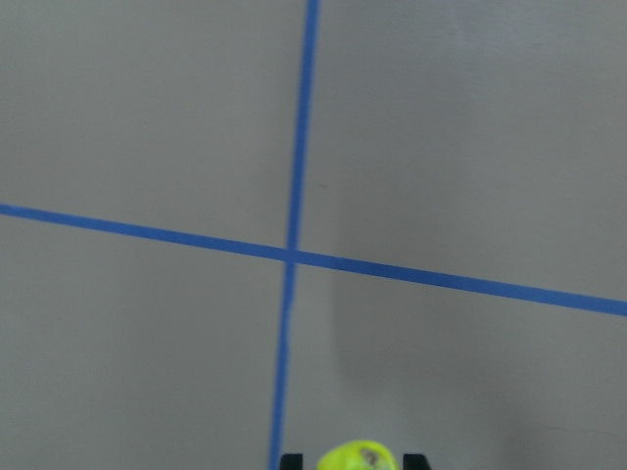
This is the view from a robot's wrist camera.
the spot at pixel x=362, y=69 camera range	325 mm.
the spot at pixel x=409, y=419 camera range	348 mm.
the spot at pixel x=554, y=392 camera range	318 mm.
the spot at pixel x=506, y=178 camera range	309 mm.
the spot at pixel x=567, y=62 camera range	291 mm.
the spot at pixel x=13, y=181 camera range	417 mm.
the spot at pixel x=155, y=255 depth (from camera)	388 mm.
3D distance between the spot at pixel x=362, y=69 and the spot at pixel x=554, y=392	267 mm.
